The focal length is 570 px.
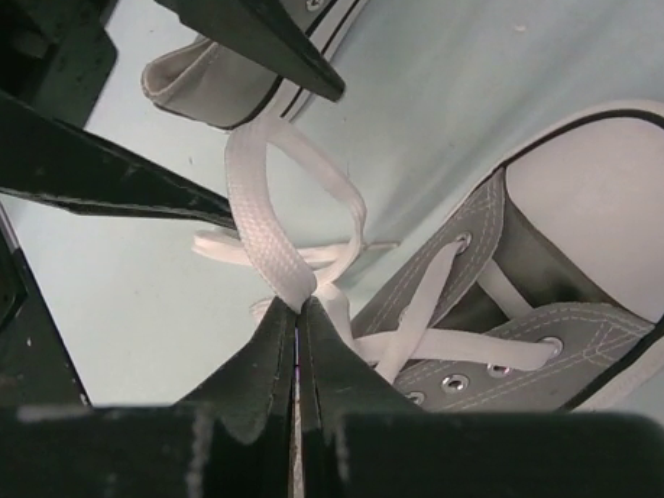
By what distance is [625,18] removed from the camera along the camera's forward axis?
0.723 feet

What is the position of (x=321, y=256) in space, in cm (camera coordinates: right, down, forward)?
(-0.5, 0.4, 29.1)

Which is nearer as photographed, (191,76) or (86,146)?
(86,146)

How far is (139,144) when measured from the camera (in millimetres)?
380

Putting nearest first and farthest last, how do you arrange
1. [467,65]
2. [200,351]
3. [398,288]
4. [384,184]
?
[398,288] < [467,65] < [384,184] < [200,351]

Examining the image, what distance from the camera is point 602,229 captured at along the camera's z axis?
0.613 feet

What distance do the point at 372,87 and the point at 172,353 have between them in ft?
0.670

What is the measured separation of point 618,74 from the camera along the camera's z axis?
0.727ft

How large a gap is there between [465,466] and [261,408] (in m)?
0.048

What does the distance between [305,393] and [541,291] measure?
13.3 cm

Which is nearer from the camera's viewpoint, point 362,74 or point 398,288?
point 398,288

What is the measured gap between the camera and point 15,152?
0.126 m

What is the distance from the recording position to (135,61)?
15.16 inches

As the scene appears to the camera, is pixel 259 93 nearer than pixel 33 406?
Yes

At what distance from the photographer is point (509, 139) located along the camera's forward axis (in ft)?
0.800

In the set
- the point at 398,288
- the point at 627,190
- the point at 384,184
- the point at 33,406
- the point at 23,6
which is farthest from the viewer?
the point at 33,406

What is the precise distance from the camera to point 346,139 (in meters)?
0.289

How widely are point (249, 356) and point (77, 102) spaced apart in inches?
5.17

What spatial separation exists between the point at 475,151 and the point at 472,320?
86 millimetres

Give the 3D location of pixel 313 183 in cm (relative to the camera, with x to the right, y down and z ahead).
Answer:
(-1.0, -3.5, 30.0)

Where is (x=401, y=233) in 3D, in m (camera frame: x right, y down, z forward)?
(0.033, -0.007, 0.271)

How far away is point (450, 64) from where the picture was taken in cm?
25.9

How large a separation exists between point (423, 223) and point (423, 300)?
0.242 feet
